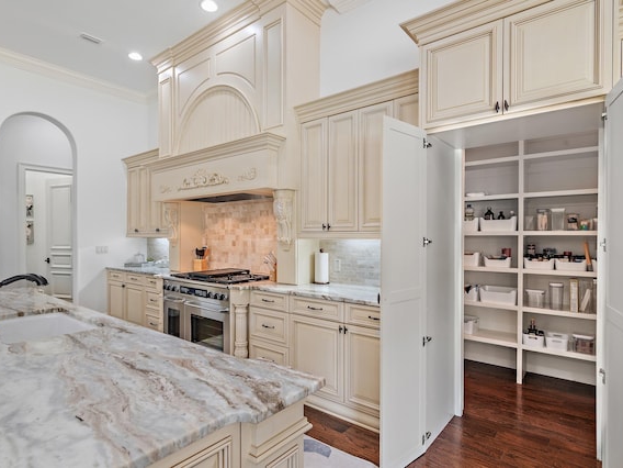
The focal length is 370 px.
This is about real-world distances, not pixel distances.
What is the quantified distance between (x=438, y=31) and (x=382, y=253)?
1440mm

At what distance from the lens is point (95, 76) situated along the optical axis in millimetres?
4996

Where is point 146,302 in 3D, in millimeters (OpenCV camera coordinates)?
(-2029, 842, 4446)

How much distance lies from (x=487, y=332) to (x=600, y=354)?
5.03 feet

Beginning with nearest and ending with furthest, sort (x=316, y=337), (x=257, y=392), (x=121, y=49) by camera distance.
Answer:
(x=257, y=392), (x=316, y=337), (x=121, y=49)

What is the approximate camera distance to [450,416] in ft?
9.34

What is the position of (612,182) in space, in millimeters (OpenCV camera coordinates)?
(1469, -249, 1817)

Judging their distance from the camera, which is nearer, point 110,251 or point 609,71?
point 609,71

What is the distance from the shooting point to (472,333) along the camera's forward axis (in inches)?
151

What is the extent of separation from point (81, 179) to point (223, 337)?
3321 millimetres

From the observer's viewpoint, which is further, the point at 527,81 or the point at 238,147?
the point at 238,147

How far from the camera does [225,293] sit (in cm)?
339

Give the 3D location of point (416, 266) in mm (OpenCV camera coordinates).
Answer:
(664, 206, 2337)

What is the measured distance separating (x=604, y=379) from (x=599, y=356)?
21.0 inches

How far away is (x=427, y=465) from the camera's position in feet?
7.44

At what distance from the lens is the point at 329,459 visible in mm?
2282

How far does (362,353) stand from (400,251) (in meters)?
0.90

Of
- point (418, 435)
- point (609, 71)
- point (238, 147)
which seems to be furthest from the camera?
point (238, 147)

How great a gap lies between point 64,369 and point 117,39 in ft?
13.7

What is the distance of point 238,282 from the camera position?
3472 mm

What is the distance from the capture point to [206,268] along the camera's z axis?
4.65 metres

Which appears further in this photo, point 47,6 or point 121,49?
point 121,49

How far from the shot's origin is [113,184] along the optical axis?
5.36 meters
